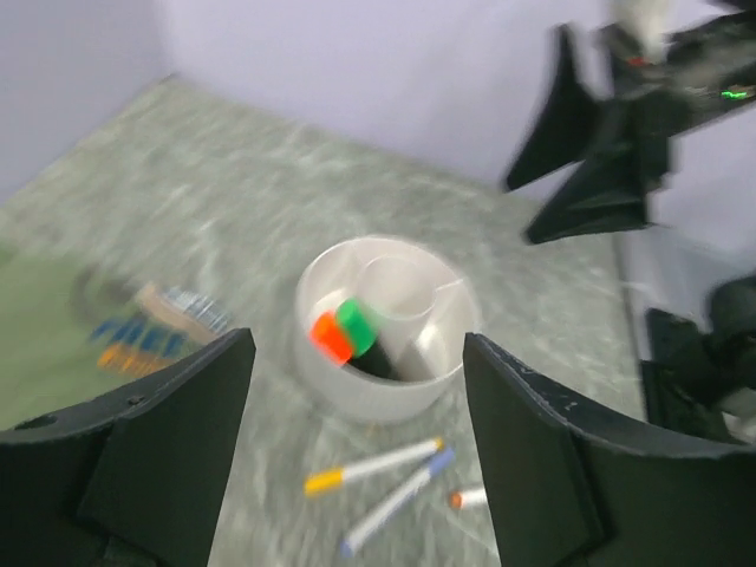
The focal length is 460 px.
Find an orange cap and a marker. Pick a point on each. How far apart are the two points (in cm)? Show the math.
Orange cap: at (326, 333), depth ≈ 34.7 cm
Marker: at (328, 478), depth ≈ 36.2 cm
Difference across the image ≈ 11.6 cm
Depth difference = 36.2 - 34.7 = 1.5 cm
Straight-line distance = √(difference across the image² + depth difference²) = √(11.6² + 1.5²) = 11.7 cm
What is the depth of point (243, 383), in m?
0.14
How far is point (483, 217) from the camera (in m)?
0.63
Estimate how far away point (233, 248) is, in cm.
49.5
